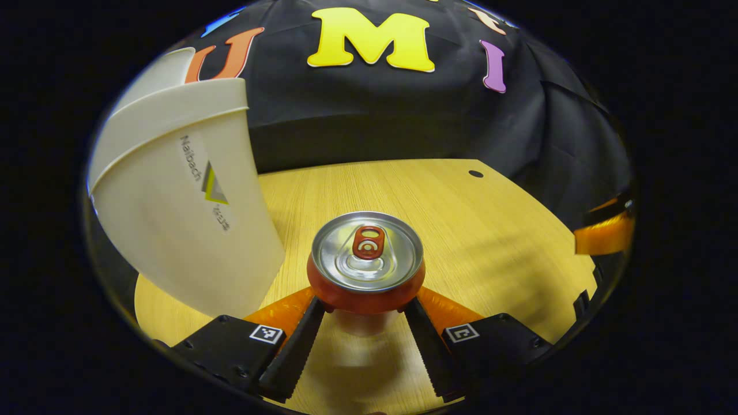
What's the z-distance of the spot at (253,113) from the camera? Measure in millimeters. Approx. 336 mm
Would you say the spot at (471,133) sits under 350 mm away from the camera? No
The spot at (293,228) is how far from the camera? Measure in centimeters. Approx. 32.4 cm
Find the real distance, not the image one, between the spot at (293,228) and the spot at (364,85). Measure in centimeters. Approx. 40.8 cm
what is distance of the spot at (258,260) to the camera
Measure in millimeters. Approx. 192 mm
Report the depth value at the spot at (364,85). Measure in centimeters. Approx. 35.3 cm
